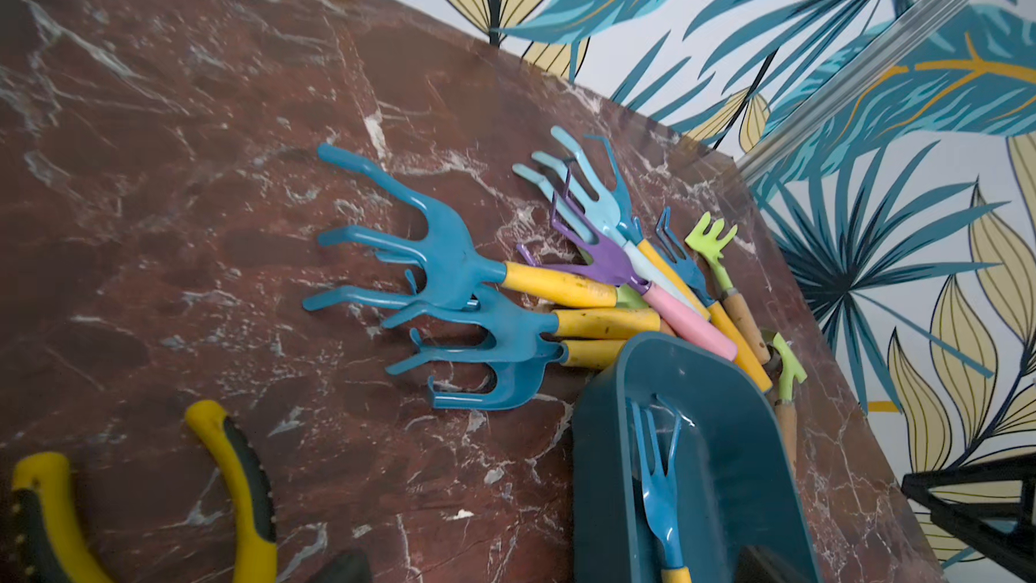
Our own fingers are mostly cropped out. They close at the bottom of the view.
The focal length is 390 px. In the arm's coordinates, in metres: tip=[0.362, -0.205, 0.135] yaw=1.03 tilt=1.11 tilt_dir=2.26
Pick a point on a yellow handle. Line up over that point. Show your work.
Yellow handle: pixel (574, 292)
Spot straight below the gripper: (406, 577)
Gap right in the picture ≈ 0.084 m
Gap up in the picture ≈ 0.178 m
Picture right, in the arm's axes = (cos(yaw), sin(yaw)) = (cos(1.03), sin(1.03)) = (0.515, 0.857)
Picture up, in the arm's axes = (-sin(yaw), cos(yaw)) = (-0.857, 0.515)
Move = gap right × picture right + gap up × picture up = 0.084 × (0.515, 0.857) + 0.178 × (-0.857, 0.515) = (-0.109, 0.164) m
Goal = tip + move = (0.362, -0.205) + (-0.109, 0.164) = (0.253, -0.041) m
Distance to move = √((-0.109)² + 0.164²) = 0.197 m
Lined up before moving (within 0.02 m)? 0.197 ≥ 0.02, so no
